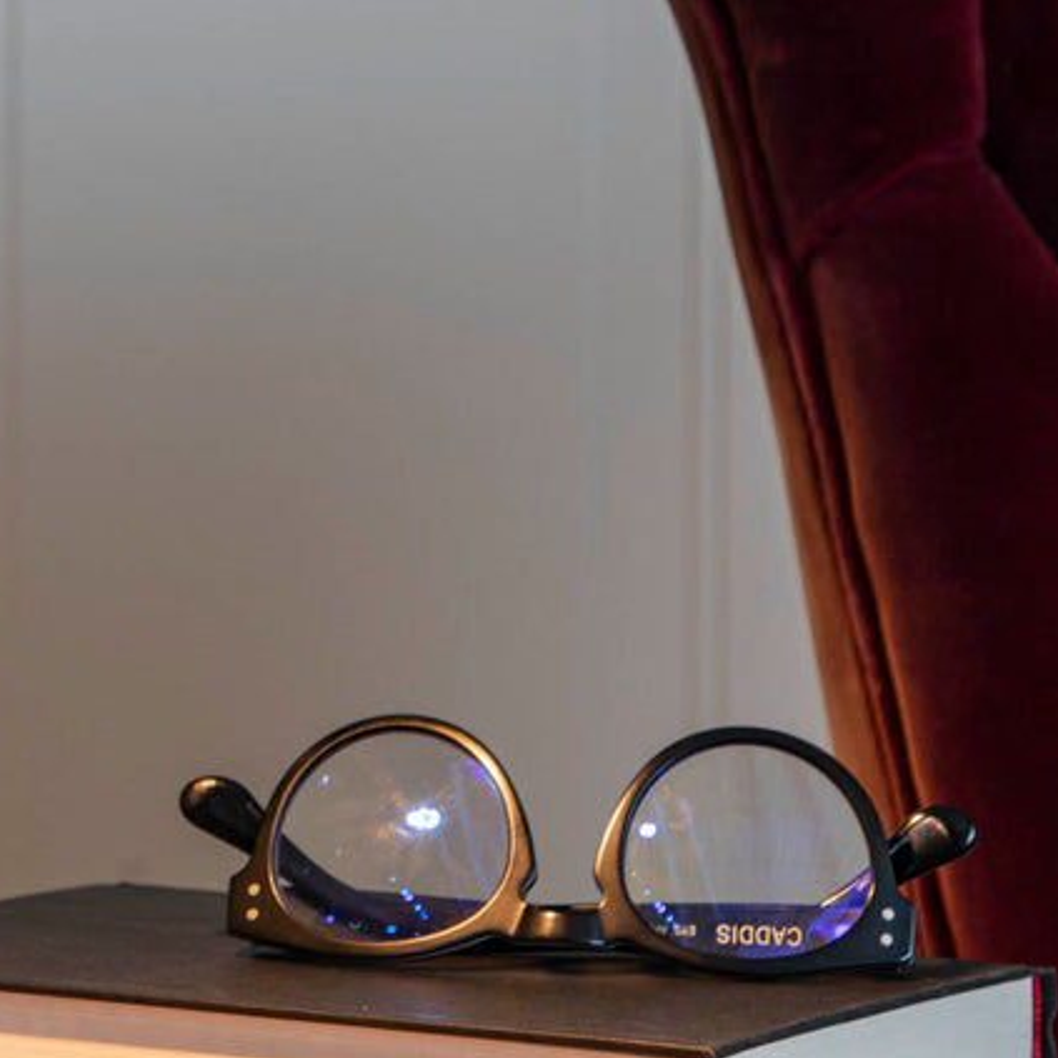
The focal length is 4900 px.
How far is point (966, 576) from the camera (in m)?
1.020
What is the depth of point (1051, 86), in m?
1.080
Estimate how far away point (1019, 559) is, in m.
1.019
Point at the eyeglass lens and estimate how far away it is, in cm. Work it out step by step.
Position in the image: (746, 854)
Endpoints: (624, 824), (869, 884)
Size in the image = sqrt((869 - 624)**2 + (884 - 824)**2) = 252 px
Real size ~ 4.7 cm
Depth = focal length * real size / size in the image = 4900 * 4.7 / 252 = 91.4 cm
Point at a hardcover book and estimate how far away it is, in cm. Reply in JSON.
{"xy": [443, 1041], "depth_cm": 86.4}
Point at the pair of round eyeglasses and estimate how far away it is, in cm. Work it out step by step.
Position in the image: (659, 866)
Endpoints: (186, 816), (961, 854)
Size in the image = sqrt((961 - 186)**2 + (854 - 816)**2) = 776 px
Real size ~ 14.7 cm
Depth = focal length * real size / size in the image = 4900 * 14.7 / 776 = 92.8 cm
